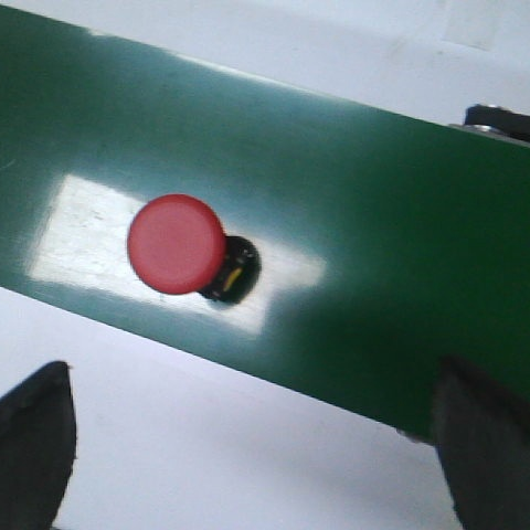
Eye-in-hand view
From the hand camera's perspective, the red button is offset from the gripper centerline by 2.5 centimetres up.
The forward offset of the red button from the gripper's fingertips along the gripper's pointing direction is 3.6 centimetres.
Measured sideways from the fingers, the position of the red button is 2.3 centimetres to the left.
